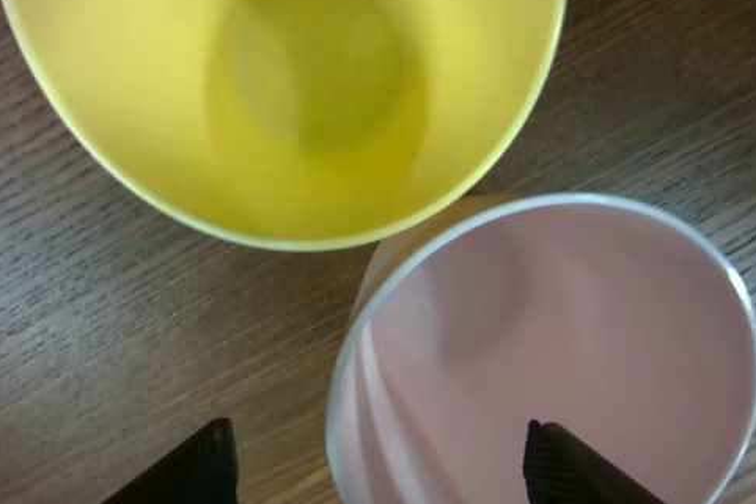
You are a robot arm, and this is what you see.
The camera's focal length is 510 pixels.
Someone behind the camera is looking at the pink cup located at (554, 308). Which way should they turn their head to see the yellow cup located at (299, 104), left or right?
left
If the pink cup located at (554, 308) is struck on the side facing away from the yellow cup located at (299, 104), which way does it get knocked from the camera's view, right or left?
left
